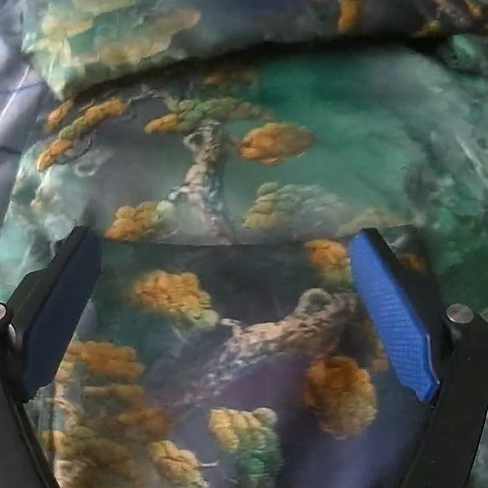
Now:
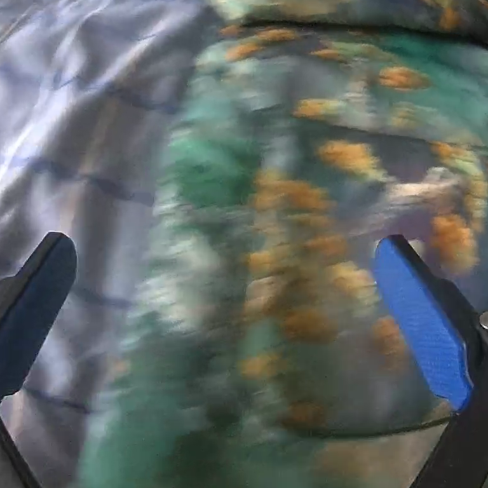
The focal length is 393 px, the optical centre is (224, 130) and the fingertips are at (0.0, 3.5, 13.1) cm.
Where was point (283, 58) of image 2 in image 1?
[97, 150]
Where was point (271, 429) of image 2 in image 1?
out of view
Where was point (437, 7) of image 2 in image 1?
[330, 2]
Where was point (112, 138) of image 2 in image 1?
out of view
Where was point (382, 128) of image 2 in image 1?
[231, 237]
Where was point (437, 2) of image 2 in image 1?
out of view
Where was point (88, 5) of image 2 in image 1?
out of view
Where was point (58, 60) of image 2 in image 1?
out of view
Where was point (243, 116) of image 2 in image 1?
[44, 252]
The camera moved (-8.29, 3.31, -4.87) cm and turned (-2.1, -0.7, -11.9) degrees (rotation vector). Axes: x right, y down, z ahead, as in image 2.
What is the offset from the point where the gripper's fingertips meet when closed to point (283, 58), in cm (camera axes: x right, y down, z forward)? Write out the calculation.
Same point in image 1: (97, 150)
Lens distortion: small
Without the rotation = (97, 150) rotated by (2.1, 0.7, 11.9) degrees = (102, 110)
Disparity in x = 102 − 283 = -181 px
Pixels from centre = 102 − 224 = -122 px
Depth = (focal length × move right − pixels from centre × move ahead) / disparity = (393 × (-8.29) − (-122) × (-4.87)) / (-181) = (-3257.97 − 594.14) / (-181) = -3852.11 / (-181) = 21.3 cm
Right of the camera = (x − centre x) × depth / focal length = (283 − 224) × 21.3 / 393 = 3.2 cm
Down from the camera = (y − centre y) × depth / focal length = (58 − 130) × 21.3 / 393 = -3.9 cm
Offset = (right, down, depth) − fingertips = (3.2, -3.9, 21.3) − (0.0, 3.5, 13.1) = (3.2, -7.4, 8.2) cm
If I closed now, would that point be between the fingertips? no
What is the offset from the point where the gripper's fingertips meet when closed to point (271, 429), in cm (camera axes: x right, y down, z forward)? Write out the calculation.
Same point in image 1: out of view, so can't triangulate
Depth by eye ≈ 10.2 cm
Right of the camera ≈ 1.6 cm
Down from the camera ≈ 10.0 cm
Offset = (right, down, depth) − fingertips = (1.6, 10.0, 10.2) − (0.0, 3.5, 13.1) = (1.6, 6.5, -2.9) cm
If I closed now, would that point be between the fingertips? no
